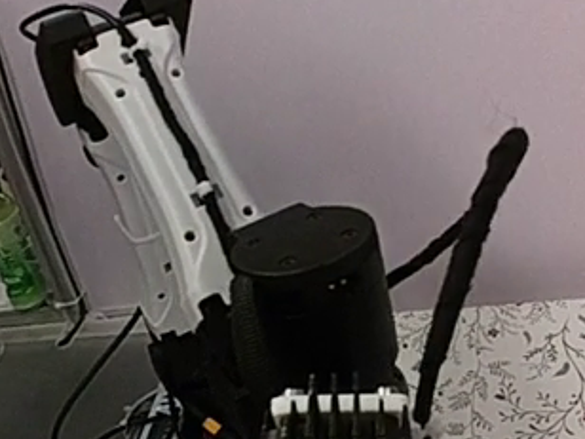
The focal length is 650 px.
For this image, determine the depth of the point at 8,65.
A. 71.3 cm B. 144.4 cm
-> A
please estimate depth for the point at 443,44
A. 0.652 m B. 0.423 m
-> A
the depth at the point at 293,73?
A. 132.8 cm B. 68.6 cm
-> B
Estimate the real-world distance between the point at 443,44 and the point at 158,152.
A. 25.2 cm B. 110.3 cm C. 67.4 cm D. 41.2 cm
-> D
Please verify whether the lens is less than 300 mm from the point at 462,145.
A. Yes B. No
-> B
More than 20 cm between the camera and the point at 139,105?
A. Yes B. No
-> A
